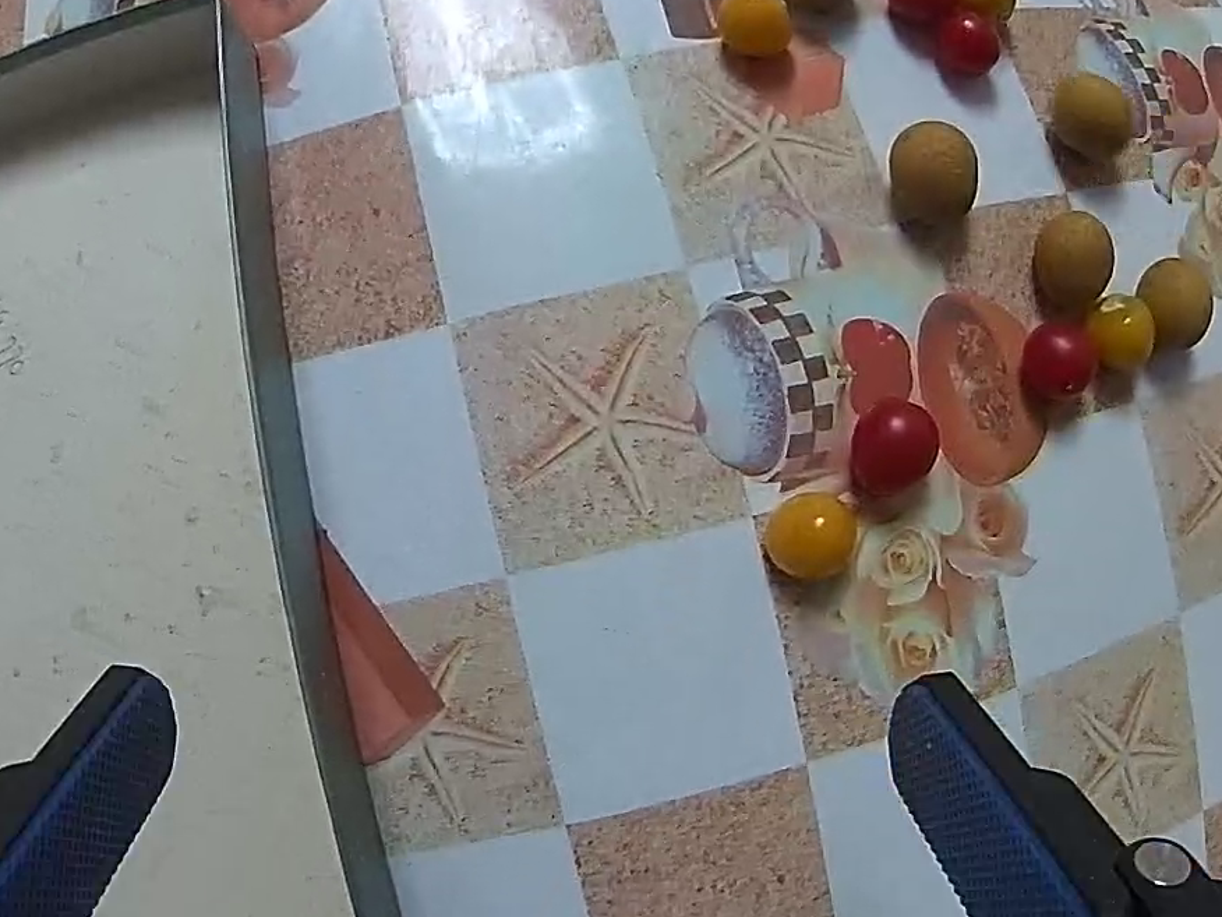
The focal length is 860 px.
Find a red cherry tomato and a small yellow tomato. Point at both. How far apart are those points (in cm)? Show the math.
Red cherry tomato: pixel (894, 440), depth ≈ 19.6 cm
Small yellow tomato: pixel (809, 535), depth ≈ 19.5 cm
Difference in the image plane ≈ 3.2 cm
Depth difference = 19.6 - 19.5 = 0.1 cm
Distance = √(difference in the image plane² + depth difference²) = √(3.2² + 0.1²) = 3.2 cm
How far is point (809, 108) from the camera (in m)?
0.227
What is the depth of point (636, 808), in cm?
20.3
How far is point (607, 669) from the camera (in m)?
0.209
